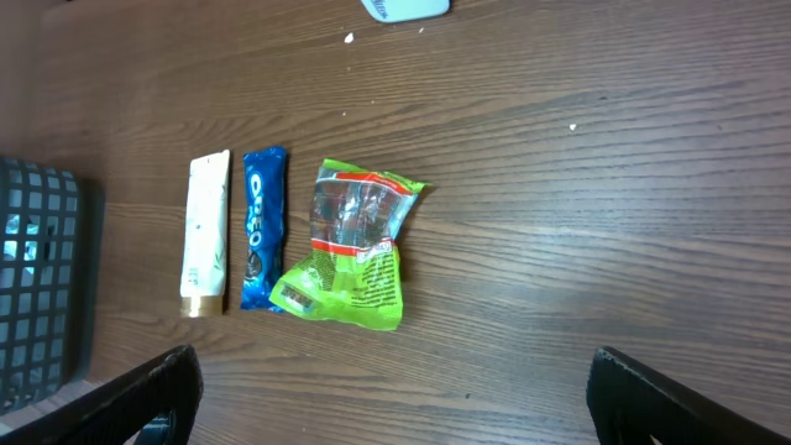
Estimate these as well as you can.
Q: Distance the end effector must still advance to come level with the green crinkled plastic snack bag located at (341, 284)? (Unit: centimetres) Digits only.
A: 25.9
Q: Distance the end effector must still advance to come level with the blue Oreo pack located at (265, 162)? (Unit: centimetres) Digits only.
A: 38.7
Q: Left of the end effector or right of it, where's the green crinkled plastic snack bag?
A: left
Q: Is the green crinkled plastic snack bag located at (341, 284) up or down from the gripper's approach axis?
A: down
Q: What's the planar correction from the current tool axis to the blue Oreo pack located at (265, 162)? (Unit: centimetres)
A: left by 15.3, down by 6.3
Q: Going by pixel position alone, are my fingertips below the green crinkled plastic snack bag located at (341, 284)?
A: yes
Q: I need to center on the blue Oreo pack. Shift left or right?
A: left
